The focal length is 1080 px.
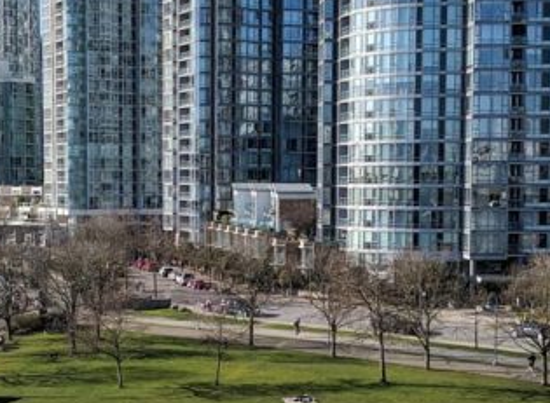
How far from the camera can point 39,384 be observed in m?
77.4

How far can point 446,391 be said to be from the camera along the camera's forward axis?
73.4 meters

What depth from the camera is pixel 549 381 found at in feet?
256

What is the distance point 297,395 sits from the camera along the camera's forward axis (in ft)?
237

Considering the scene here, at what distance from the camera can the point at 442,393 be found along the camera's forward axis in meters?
72.8

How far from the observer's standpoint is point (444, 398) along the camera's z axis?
233 ft

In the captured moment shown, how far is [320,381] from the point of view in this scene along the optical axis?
77.3 m

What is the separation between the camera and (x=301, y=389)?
7415cm

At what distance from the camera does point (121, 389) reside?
245ft
